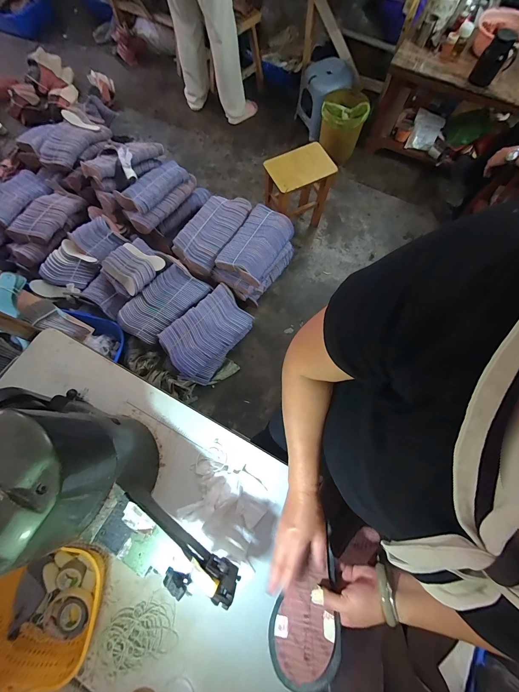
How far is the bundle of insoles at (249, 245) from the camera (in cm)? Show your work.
Edges: (280, 213), (236, 273)
Physical span: about 36.0 cm
Span in the image = sqrt((280 - 236)^2 + (273 - 213)^2) = 74 px
Focal length: about 280 px
Depth = focal length * physical span / span in the image = 280 * 36.0 / 74 = 136.2 cm
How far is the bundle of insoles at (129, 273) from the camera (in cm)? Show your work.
Edges: (157, 255), (120, 293)
Physical span: about 25.6 cm
Span in the image = sqrt((157 - 120)^2 + (293 - 255)^2) = 53 px
Depth = focal length * physical span / span in the image = 280 * 25.6 / 53 = 135.2 cm
